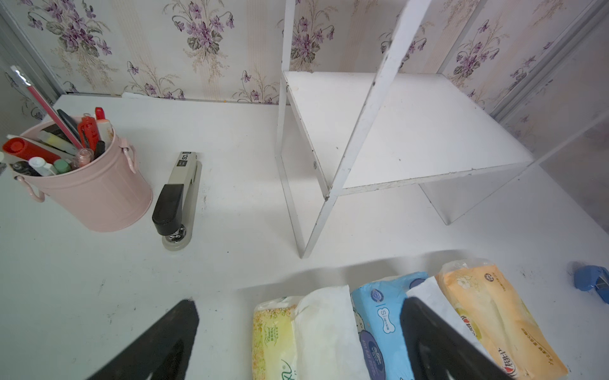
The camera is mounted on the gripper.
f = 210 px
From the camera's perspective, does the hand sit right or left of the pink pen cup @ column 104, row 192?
right

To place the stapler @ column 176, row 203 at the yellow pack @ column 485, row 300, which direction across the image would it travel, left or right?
right

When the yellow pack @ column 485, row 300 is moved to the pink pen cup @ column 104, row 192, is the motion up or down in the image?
up

